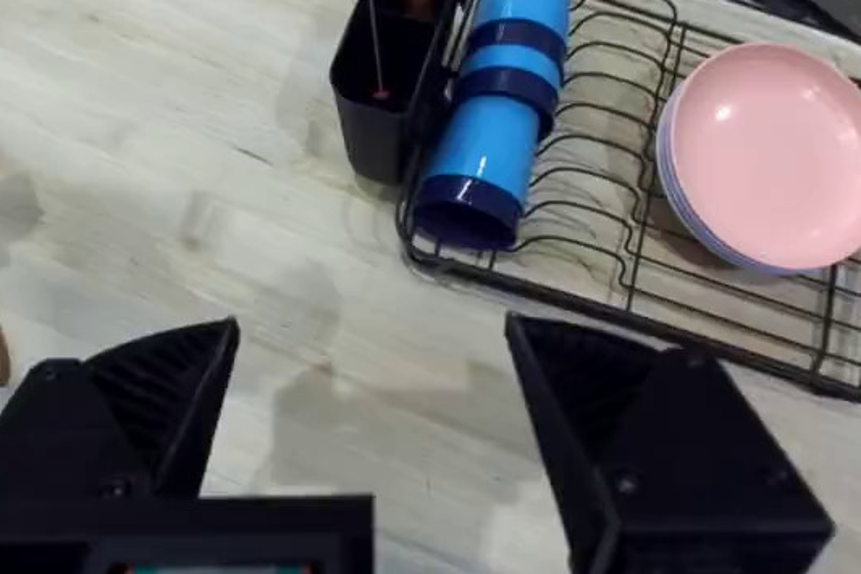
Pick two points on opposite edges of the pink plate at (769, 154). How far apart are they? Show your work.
Physical size: about 17.8 cm
Opposite edges: (764, 42), (764, 272)
Size in pixels = 272 - 42 = 230 px
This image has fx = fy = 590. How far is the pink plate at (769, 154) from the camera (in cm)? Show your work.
Distance = focal length * physical size / size in pixels = 590 * 17.8 / 230 = 45.7 cm
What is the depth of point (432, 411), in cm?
44.1
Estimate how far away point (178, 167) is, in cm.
46.4
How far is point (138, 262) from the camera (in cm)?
44.7
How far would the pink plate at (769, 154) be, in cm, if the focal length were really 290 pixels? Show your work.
Distance = focal length * physical size / size in pixels = 290 * 17.8 / 230 = 22.4 cm
